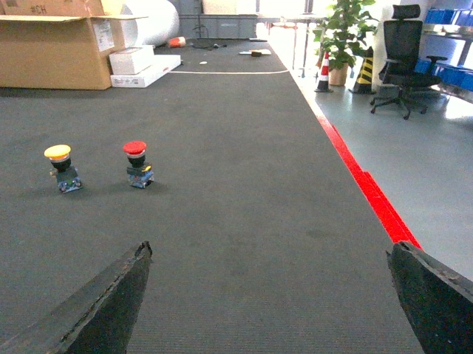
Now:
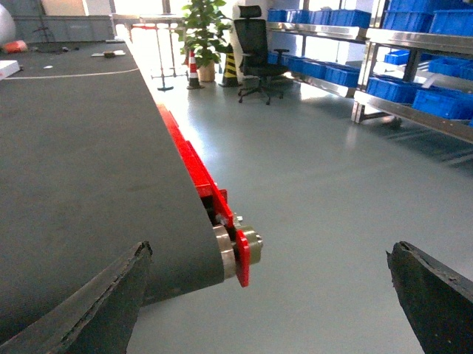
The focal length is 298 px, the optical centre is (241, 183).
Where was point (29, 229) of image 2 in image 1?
[203, 265]
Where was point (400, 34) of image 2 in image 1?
out of view
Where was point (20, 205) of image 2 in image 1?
[191, 226]
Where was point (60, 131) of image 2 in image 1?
[221, 135]
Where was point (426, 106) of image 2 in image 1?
out of view
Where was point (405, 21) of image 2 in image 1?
out of view
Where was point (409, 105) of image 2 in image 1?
out of view
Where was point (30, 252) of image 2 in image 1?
[208, 302]
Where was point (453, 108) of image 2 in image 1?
out of view
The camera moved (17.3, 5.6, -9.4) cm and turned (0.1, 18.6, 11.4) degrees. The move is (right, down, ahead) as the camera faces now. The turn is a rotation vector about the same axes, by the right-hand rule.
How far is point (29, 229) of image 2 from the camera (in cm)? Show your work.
Match in image 1: (203, 265)
Lens distortion: small
Without the rotation = (203, 265) rotated by (-0.1, -18.6, -11.4) degrees = (117, 290)
Disparity in x = 117 - 29 = 88 px
Pixels from centre = 117 - 241 = -124 px
Depth = (focal length * move right - pixels from centre * move ahead) / disparity = (298 * 17.3 - (-124) * (-9.4)) / 88 = (5155.4 - 1165.6) / 88 = 3989.8 / 88 = 45.3 cm
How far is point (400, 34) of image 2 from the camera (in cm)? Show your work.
Match in image 1: out of view, so can't triangulate
Estimated depth ≈ 240.8 cm
